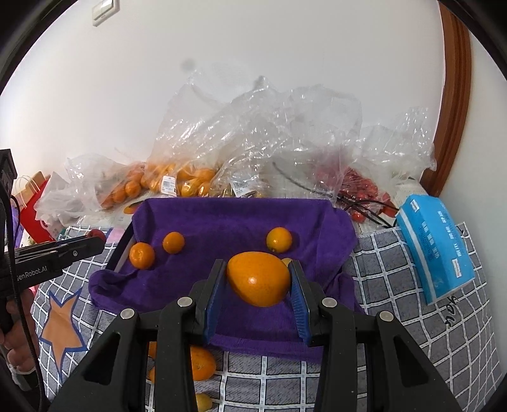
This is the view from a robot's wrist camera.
### The small yellow fruit at pixel 279,241: how wide in centimeters? Tell me briefly.
About 3.3 cm.

### How far is the oval orange fruit at pixel 257,276 away from the purple terry towel at pixel 217,228 in centimeters? Tell me briefly.
21.7 cm

